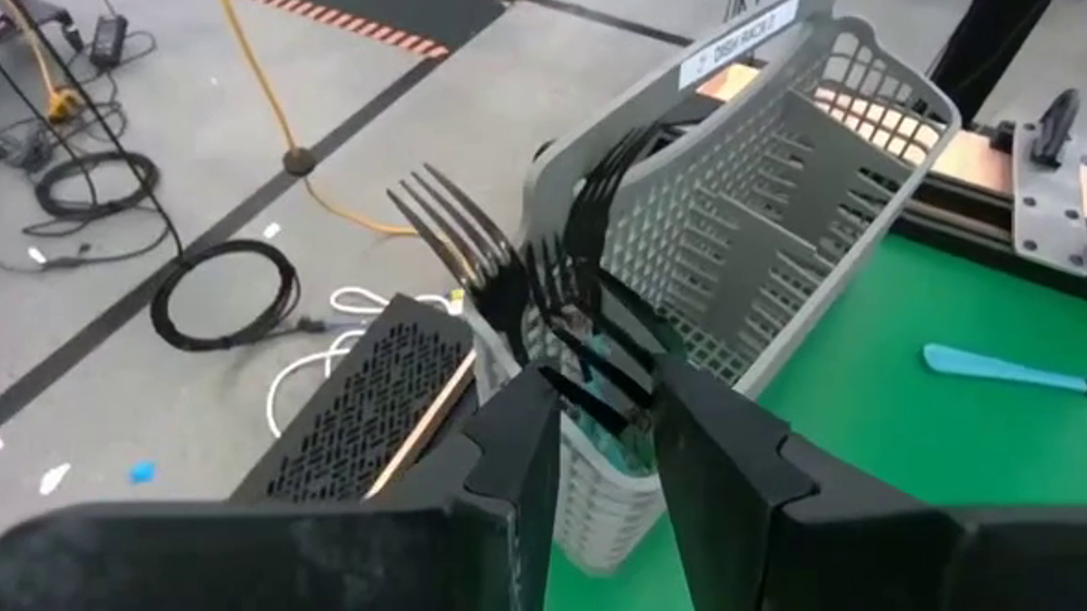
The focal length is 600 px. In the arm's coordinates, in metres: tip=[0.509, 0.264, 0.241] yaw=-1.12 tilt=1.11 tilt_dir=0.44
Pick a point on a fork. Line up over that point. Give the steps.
Fork: pixel (484, 266)
Spot straight below the gripper: below the picture
Gap right in the picture ≈ -0.035 m
Gap up in the picture ≈ 0.088 m
Picture right, in the arm's axes = (cos(yaw), sin(yaw)) = (cos(-1.12), sin(-1.12)) = (0.436, -0.900)
Picture up, in the arm's axes = (-sin(yaw), cos(yaw)) = (0.900, 0.436)
Move = gap right × picture right + gap up × picture up = -0.035 × (0.436, -0.900) + 0.088 × (0.900, 0.436) = (0.064, 0.070) m
New position = tip + move = (0.509, 0.264) + (0.064, 0.070) = (0.573, 0.334) m
Length of the move = √(0.064² + 0.070²) = 0.095 m
Lined up to begin with (within 0.02 m)? 0.095 ≥ 0.02, so no
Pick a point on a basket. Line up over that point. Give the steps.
Basket: pixel (739, 253)
Spot straight below the gripper: below the picture
Gap right in the picture ≈ 0.093 m
Gap up in the picture ≈ 0.178 m
Picture right, in the arm's axes = (cos(yaw), sin(yaw)) = (cos(-1.12), sin(-1.12)) = (0.436, -0.900)
Picture up, in the arm's axes = (-sin(yaw), cos(yaw)) = (0.900, 0.436)
Move = gap right × picture right + gap up × picture up = 0.093 × (0.436, -0.900) + 0.178 × (0.900, 0.436) = (0.201, -0.006) m
New position = tip + move = (0.509, 0.264) + (0.201, -0.006) = (0.710, 0.258) m
Length of the move = √(0.201² + (-0.006)²) = 0.201 m
Lined up to begin with (within 0.02 m)? 0.201 ≥ 0.02, so no
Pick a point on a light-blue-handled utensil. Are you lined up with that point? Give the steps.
Light-blue-handled utensil: pixel (955, 362)
Spot straight below the gripper: below the picture
Gap right in the picture ≈ 0.257 m
Gap up in the picture ≈ 0.170 m
Picture right, in the arm's axes = (cos(yaw), sin(yaw)) = (cos(-1.12), sin(-1.12)) = (0.436, -0.900)
Picture up, in the arm's axes = (-sin(yaw), cos(yaw)) = (0.900, 0.436)
Move = gap right × picture right + gap up × picture up = 0.257 × (0.436, -0.900) + 0.170 × (0.900, 0.436) = (0.265, -0.157) m
New position = tip + move = (0.509, 0.264) + (0.265, -0.157) = (0.774, 0.107) m
Length of the move = √(0.265² + (-0.157)²) = 0.308 m
Lined up (within 0.02 m)? 0.308 ≥ 0.02, so no
